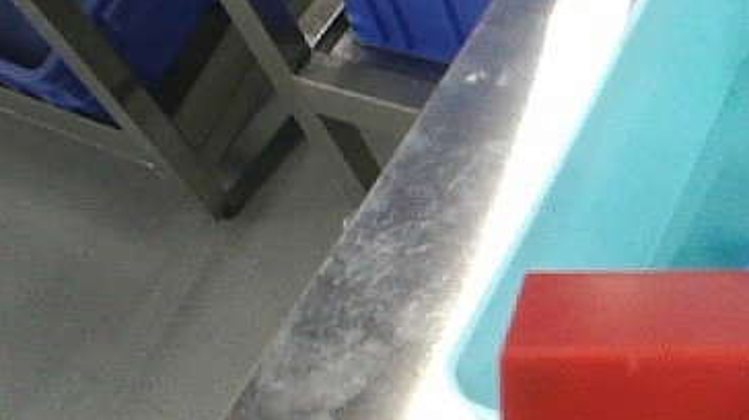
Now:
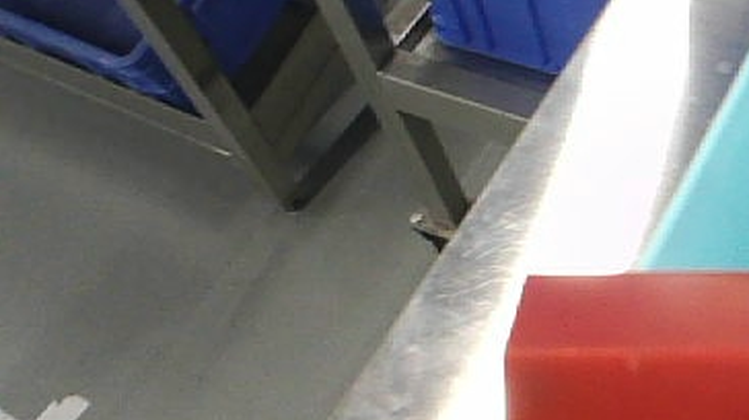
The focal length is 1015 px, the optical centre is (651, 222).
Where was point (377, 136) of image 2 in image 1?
[304, 140]
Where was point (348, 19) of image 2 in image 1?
[258, 23]
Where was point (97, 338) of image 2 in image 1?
[27, 359]
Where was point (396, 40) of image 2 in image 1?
[311, 41]
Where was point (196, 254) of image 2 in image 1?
[126, 268]
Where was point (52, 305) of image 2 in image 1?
out of view
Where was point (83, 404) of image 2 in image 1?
out of view
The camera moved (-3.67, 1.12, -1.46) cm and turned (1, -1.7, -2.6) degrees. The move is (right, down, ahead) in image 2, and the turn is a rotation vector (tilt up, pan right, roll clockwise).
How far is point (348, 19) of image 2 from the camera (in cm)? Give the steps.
In image 1: (258, 23)
Lens distortion: small
Without the rotation = (258, 23) rotated by (-1, 1.7, 2.6) degrees = (302, 27)
Shift in x = 302 - 348 = -46 px
Pixels from centre = 302 - 651 = -349 px
Depth = (focal length * move right - pixels from centre * move ahead) / shift = (1015 * (-3.67) - (-349) * (-1.46)) / (-46) = (-3725.05 - 509.54) / (-46) = -4234.59 / (-46) = 92.1 cm
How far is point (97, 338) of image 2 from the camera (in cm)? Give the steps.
In image 1: (27, 359)
Lens distortion: too large to triangulate
Estimated depth: about 127.4 cm
